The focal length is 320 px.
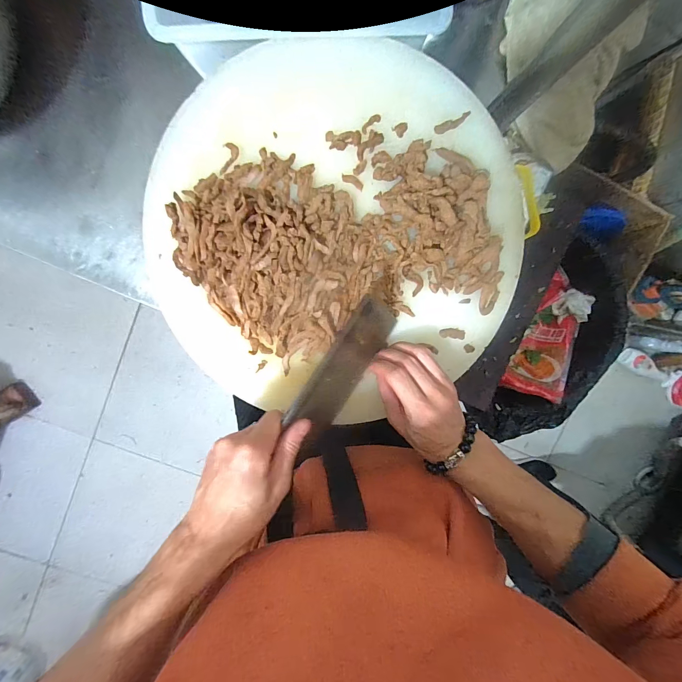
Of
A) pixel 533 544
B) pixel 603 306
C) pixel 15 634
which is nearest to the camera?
pixel 533 544

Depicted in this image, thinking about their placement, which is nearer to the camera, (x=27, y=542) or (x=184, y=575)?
(x=184, y=575)

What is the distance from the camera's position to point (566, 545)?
11.45 inches

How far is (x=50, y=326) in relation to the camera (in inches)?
49.19

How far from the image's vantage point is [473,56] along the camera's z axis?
0.49 m

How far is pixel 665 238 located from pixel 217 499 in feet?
3.47

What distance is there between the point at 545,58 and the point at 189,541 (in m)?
0.55

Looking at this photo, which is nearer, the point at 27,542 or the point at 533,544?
the point at 533,544

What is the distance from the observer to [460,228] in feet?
1.10

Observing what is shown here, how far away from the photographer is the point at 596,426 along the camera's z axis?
144.2 cm

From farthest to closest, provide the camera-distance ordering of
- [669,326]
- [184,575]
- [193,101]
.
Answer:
[669,326] > [193,101] > [184,575]

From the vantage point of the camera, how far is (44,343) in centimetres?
126.0

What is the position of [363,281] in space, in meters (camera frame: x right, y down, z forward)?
(0.025, -0.066, 0.357)

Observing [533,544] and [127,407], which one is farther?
[127,407]

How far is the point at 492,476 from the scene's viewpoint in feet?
1.07

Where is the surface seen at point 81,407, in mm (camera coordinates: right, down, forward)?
(-1085, 276, 1355)

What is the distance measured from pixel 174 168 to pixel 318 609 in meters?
0.42

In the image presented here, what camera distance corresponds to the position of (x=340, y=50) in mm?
331

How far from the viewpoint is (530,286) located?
695 millimetres

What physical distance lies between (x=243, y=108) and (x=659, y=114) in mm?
741

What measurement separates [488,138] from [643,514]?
1879mm

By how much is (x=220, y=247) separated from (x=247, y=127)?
0.13m

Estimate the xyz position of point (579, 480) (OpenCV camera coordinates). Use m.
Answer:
(1.068, 0.623, 1.451)
